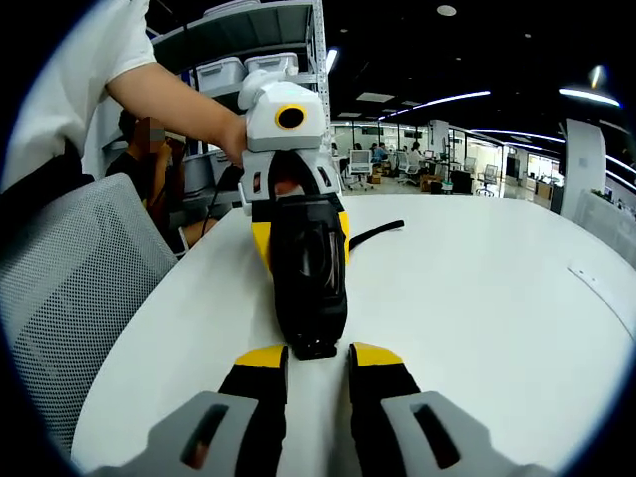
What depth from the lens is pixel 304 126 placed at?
173mm

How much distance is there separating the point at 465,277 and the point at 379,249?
0.357 ft

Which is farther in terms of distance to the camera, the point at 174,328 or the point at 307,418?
the point at 174,328

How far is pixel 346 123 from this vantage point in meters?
5.246

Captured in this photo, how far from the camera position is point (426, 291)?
0.551ft

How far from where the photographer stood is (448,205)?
0.438 m

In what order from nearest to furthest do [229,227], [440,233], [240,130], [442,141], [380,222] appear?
[240,130] → [440,233] → [380,222] → [229,227] → [442,141]

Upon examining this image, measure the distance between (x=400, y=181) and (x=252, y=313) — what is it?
17.336 feet

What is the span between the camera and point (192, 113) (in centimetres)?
21.2

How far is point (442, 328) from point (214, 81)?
1.339 metres

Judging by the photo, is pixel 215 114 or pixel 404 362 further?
pixel 215 114

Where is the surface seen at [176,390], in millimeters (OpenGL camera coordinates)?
(-90, -94, -84)

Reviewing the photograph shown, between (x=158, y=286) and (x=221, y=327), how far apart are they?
12.4 cm

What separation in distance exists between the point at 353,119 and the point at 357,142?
724 mm

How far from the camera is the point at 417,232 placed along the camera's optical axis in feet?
0.954

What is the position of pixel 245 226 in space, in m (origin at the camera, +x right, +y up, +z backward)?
(-0.131, 0.022, -0.366)

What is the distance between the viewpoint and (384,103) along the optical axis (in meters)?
4.708

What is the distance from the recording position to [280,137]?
0.582 ft

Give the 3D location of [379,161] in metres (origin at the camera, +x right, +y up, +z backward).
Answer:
(1.609, 2.036, -5.152)

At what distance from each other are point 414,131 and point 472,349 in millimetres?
6378

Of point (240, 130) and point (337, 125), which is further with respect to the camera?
point (337, 125)

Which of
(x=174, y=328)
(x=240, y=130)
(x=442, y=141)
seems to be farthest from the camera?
(x=442, y=141)

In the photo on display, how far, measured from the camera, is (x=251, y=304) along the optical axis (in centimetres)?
17.0
